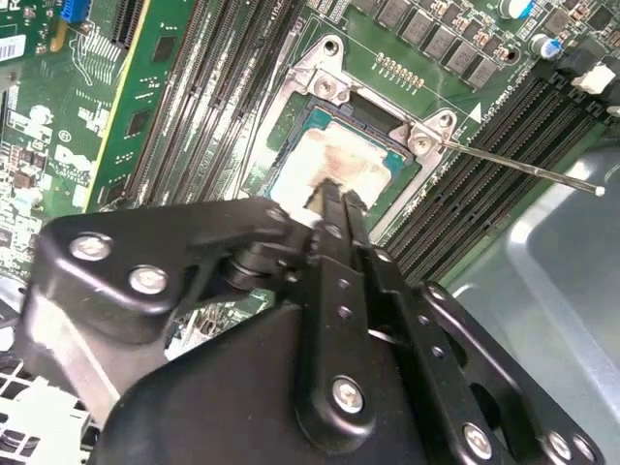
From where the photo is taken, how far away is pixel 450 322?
108 mm

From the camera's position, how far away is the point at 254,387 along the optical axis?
0.205 ft

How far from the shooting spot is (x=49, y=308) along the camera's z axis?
64mm

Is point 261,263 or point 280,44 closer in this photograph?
point 261,263

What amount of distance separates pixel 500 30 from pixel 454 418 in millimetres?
136

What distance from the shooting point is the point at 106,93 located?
155 millimetres

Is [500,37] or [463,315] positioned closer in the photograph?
[463,315]

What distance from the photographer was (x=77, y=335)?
0.062 meters

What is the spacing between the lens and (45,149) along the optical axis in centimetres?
16.9

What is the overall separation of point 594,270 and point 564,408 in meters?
0.053

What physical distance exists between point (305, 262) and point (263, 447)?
0.058 meters

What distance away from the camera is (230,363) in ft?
0.211

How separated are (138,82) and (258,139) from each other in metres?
0.052

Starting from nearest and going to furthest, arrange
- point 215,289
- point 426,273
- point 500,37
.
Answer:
1. point 215,289
2. point 500,37
3. point 426,273

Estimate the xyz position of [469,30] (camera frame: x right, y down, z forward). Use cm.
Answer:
(5.9, -7.3, 13.9)

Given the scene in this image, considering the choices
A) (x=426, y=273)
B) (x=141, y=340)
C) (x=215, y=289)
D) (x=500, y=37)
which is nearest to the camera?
(x=141, y=340)

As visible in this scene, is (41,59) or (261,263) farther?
(41,59)

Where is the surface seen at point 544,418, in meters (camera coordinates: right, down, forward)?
(0.053, 0.042, 0.085)

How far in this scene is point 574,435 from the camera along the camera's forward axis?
0.084 metres

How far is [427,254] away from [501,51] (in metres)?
0.096

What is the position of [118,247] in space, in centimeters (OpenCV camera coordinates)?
(-3.5, 0.3, 7.1)

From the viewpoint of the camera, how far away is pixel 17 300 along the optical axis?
0.229 m

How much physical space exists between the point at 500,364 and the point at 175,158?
144 millimetres
